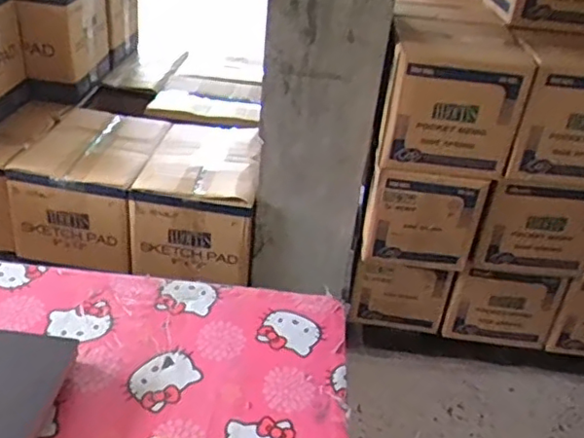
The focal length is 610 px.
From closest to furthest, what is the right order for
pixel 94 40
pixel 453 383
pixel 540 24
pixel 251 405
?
pixel 251 405 → pixel 540 24 → pixel 453 383 → pixel 94 40

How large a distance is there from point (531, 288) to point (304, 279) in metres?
0.656

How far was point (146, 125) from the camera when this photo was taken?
1.976 meters

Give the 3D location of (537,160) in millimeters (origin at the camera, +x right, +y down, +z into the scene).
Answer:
(611, -146, 1498)

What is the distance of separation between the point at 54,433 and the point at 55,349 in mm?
96

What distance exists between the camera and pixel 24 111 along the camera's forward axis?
6.331 feet

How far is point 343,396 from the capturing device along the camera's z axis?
71.3cm

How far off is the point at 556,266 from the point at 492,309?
221 mm

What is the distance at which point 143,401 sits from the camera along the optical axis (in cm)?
68.6

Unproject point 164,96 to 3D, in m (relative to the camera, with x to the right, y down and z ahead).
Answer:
(-0.443, -0.423, 2.105)

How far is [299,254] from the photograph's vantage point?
1711 mm

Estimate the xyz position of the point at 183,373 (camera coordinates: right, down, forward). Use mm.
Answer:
(-129, 183, 721)

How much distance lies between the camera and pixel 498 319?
1.807m

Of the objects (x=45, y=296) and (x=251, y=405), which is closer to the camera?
(x=251, y=405)

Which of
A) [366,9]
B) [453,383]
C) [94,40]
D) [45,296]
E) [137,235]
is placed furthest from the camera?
[94,40]

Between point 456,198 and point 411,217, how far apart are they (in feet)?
0.406

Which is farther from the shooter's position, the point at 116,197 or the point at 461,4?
the point at 461,4

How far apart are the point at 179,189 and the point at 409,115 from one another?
2.094 ft

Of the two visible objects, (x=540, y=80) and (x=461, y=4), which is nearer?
(x=540, y=80)

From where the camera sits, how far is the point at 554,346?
1867 mm

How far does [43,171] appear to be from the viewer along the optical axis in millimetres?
1658

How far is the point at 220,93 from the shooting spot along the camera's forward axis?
7.518 ft

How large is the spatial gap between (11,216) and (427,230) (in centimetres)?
115.6
